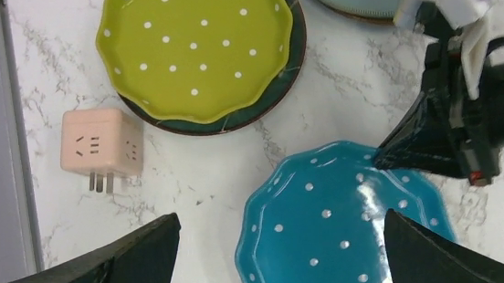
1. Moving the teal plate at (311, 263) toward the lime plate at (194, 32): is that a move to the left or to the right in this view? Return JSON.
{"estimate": "left"}
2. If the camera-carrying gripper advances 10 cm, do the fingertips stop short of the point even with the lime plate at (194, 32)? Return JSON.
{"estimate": true}
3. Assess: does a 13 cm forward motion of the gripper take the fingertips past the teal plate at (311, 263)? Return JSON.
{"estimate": true}
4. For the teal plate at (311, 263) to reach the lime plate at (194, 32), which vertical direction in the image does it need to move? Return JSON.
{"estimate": "up"}
